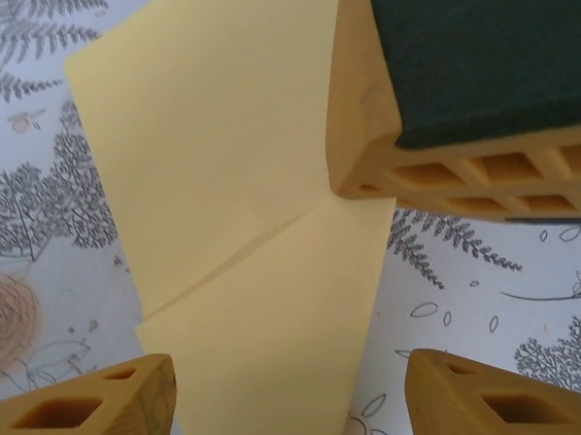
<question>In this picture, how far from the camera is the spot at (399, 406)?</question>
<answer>~0.136 m.</answer>
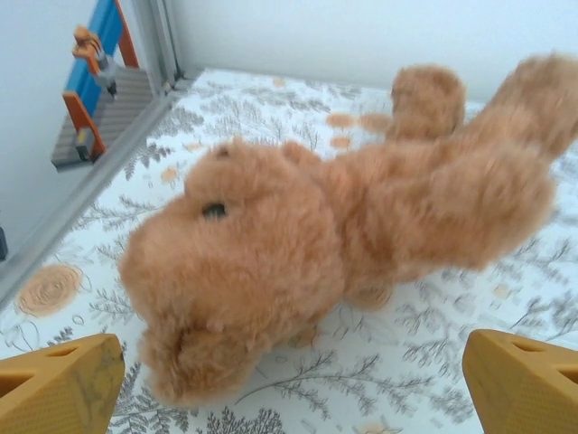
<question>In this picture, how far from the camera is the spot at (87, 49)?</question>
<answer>~0.364 m.</answer>
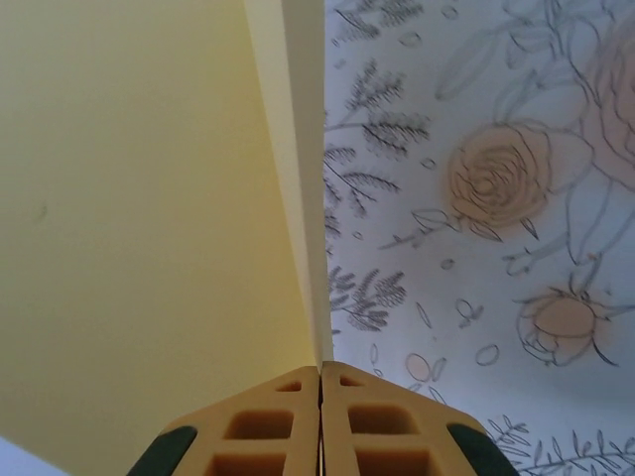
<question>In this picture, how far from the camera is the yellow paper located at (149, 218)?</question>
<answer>~0.135 m.</answer>
